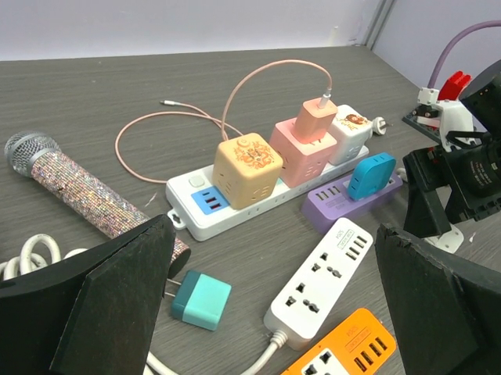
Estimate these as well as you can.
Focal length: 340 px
To separate the teal plug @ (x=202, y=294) from the white power strip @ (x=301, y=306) by inserting the gripper between them, on which side of the teal plug does it enter in the image, right or left?
Answer:
Right
Sliding the teal plug toward the white power strip? Push it left or right, as the camera sees it?
Answer:
Right
